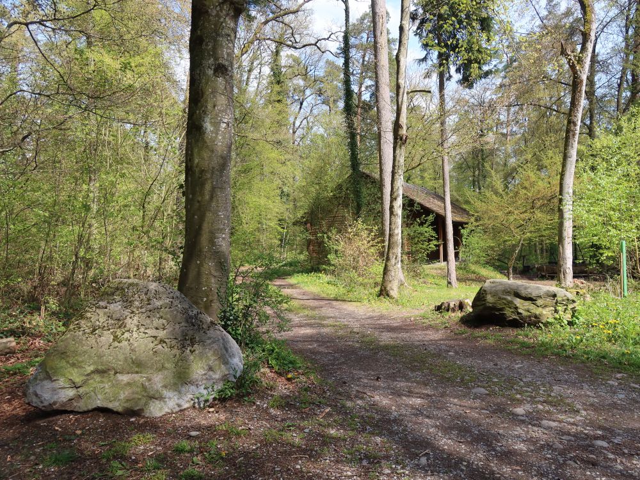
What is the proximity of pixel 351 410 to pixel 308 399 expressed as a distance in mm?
428

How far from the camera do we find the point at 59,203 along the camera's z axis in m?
5.58

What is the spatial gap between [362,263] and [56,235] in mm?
9945

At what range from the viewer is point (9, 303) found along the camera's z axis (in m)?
5.54

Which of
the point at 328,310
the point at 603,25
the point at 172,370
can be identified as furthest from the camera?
the point at 603,25

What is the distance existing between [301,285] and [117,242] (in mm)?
10090

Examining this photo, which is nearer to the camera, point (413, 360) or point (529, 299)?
point (413, 360)

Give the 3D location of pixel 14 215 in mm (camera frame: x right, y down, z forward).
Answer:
(-4443, -358, 5445)

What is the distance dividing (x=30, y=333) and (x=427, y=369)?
5.23 m

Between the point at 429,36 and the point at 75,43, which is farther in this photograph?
the point at 429,36

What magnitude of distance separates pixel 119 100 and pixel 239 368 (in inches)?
164

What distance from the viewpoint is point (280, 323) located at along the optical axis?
166 inches

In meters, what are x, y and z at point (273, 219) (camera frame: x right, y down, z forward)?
(-2.58, -1.12, 20.83)

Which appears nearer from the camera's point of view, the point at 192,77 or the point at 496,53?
the point at 192,77

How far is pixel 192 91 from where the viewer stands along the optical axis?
4184mm

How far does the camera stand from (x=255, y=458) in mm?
2447

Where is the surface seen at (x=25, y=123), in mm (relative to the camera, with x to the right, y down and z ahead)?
(-3817, -1505, 4852)

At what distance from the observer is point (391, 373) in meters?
4.41

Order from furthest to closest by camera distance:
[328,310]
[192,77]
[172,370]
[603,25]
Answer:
1. [603,25]
2. [328,310]
3. [192,77]
4. [172,370]

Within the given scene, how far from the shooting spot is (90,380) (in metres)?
2.85

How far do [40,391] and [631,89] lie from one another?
26253mm

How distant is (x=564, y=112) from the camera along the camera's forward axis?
1355 centimetres

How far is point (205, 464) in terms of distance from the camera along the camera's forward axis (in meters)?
2.35
